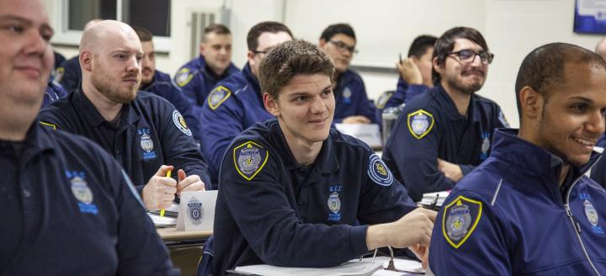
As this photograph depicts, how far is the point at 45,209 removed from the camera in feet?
4.48

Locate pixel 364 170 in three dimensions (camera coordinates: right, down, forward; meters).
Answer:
(0.19, 0.10, 2.57)

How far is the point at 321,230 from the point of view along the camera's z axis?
2264 mm

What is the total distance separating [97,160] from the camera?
59.0 inches

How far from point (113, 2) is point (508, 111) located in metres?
5.25

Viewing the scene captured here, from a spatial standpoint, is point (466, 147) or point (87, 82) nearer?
point (87, 82)

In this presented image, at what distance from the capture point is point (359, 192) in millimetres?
2568

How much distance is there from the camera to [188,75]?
702 centimetres

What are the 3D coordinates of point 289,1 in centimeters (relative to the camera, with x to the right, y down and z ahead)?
(-13, -135, 820)

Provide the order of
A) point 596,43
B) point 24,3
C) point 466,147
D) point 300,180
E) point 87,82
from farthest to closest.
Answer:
point 596,43
point 466,147
point 87,82
point 300,180
point 24,3

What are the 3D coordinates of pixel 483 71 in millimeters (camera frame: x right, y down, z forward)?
(942, -349, 4352)

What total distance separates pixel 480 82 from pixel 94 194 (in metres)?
3.10

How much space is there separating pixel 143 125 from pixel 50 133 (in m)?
1.95

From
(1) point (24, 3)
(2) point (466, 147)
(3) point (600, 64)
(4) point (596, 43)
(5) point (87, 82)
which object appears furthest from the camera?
(4) point (596, 43)

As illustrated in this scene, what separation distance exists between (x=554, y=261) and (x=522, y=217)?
0.12 meters

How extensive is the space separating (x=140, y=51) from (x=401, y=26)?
418cm

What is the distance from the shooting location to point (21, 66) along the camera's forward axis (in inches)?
53.2

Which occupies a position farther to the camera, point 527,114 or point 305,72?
point 305,72

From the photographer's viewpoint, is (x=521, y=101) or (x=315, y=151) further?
(x=315, y=151)

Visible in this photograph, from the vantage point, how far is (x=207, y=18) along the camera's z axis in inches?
342

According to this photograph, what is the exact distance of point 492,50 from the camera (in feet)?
20.8

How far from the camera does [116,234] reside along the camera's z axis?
147cm

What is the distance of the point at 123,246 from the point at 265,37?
3553 mm
